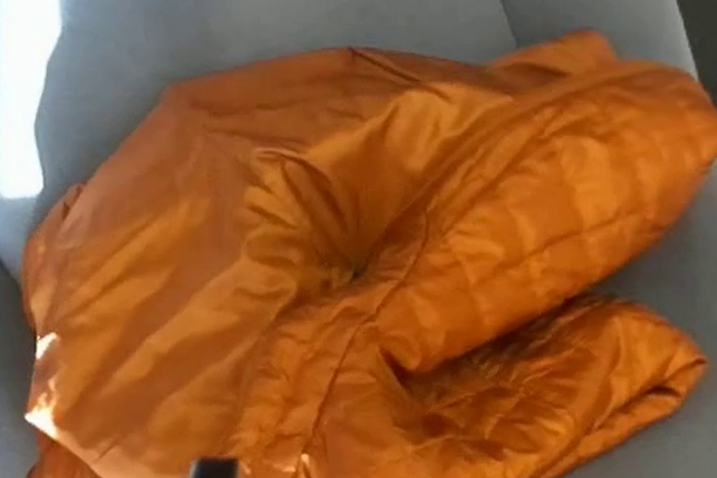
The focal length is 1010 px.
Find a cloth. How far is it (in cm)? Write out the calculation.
Location: (252, 289)
Endpoints: (31, 366), (666, 322)
Size in pixels = sqrt((666 - 31)^2 + (366 - 322)^2) = 637 px
Real size: about 40.7 cm
Depth = focal length * real size / size in pixels = 1010 * 40.7 / 637 = 64.5 cm
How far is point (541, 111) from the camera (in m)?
0.66
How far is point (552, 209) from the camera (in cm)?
62.9
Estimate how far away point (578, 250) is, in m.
0.64
